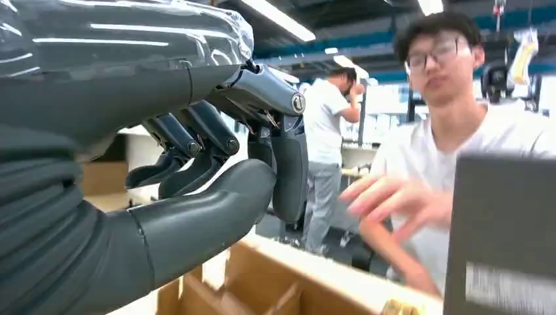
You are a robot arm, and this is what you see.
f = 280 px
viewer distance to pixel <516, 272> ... 19.9 cm.
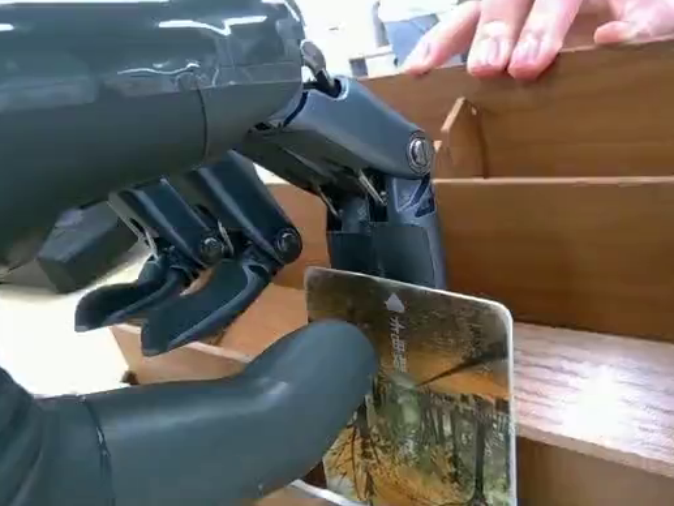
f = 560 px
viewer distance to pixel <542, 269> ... 16.9 cm.
